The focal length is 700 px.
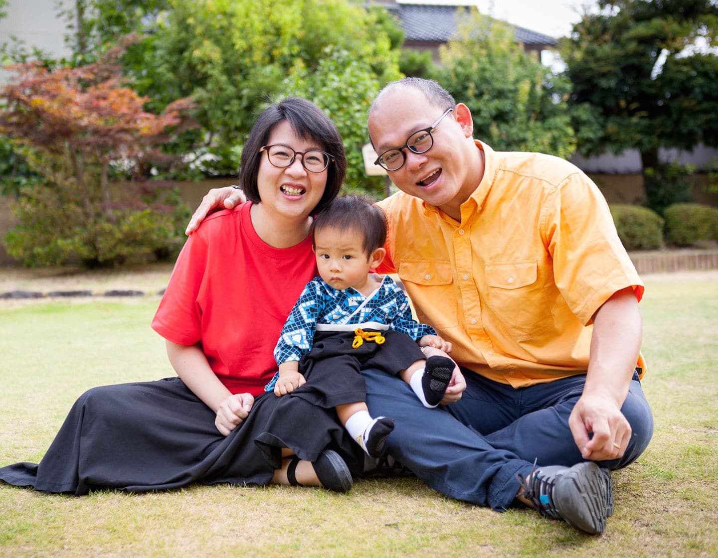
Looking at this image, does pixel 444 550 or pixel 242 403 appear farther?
pixel 242 403

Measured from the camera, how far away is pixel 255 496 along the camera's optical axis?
2.18 metres

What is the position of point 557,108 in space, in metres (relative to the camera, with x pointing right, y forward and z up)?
(3.44, 12.10, 2.97)

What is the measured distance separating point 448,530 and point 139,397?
3.81 ft

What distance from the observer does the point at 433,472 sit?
2150mm

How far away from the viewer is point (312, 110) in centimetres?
250

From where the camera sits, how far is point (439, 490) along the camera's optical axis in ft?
7.04

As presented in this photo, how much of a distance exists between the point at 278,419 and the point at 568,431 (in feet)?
2.93

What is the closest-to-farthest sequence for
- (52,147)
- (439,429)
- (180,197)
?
(439,429)
(52,147)
(180,197)

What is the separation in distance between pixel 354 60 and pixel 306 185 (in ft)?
28.6

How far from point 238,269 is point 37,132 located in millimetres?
8211

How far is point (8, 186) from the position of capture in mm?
11141

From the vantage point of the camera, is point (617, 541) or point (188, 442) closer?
point (617, 541)

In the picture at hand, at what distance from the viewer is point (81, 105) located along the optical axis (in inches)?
362

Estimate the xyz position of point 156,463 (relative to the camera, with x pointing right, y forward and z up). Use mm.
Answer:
(-672, 2316, -614)

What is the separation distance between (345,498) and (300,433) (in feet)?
0.80

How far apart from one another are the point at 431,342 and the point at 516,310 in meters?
0.33

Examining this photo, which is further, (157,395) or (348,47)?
(348,47)

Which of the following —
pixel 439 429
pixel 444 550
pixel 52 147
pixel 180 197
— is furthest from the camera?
pixel 180 197

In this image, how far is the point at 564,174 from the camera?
230 cm

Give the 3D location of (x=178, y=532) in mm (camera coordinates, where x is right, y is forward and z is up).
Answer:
(-487, 1881, -685)

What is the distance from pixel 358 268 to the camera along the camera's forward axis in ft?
8.11

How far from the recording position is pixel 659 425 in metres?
2.90
